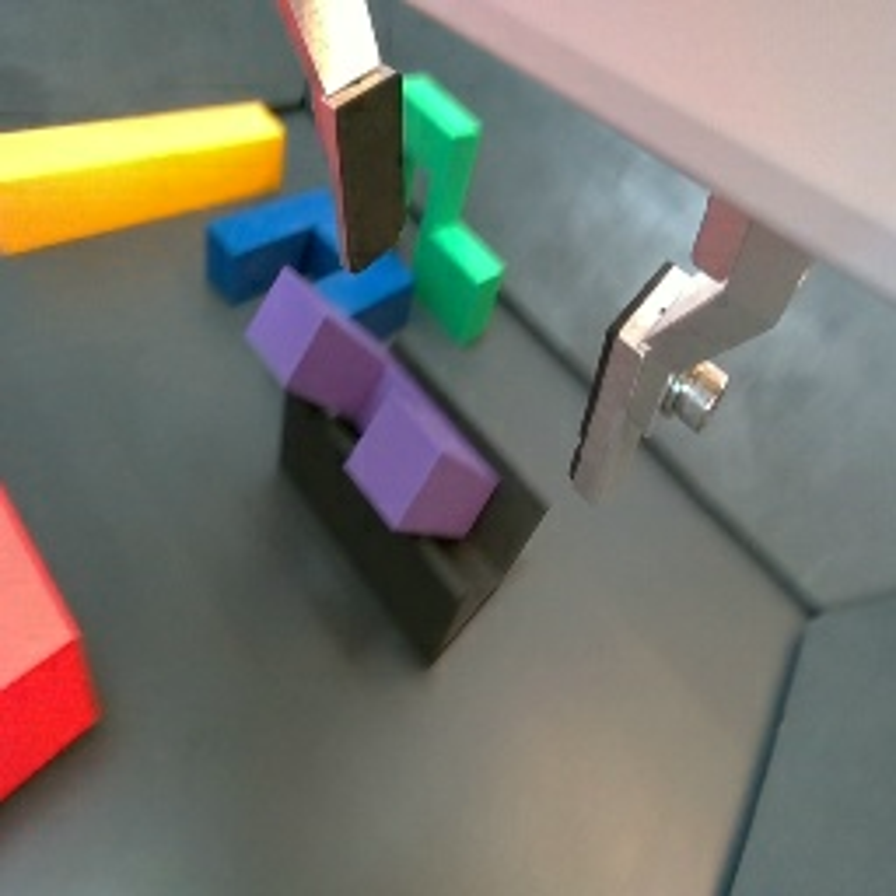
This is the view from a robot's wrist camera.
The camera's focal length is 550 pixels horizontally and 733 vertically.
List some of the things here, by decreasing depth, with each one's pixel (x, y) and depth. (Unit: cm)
1. green block: [456, 274], 39.2 cm
2. green block: [442, 134], 36.4 cm
3. blue block: [379, 299], 36.1 cm
4. blue block: [246, 250], 34.6 cm
5. yellow block: [68, 183], 33.0 cm
6. black rectangular holder: [432, 589], 24.3 cm
7. purple block: [313, 348], 23.6 cm
8. purple block: [411, 463], 21.2 cm
9. red block: [47, 701], 17.9 cm
10. red block: [719, 243], 9.4 cm

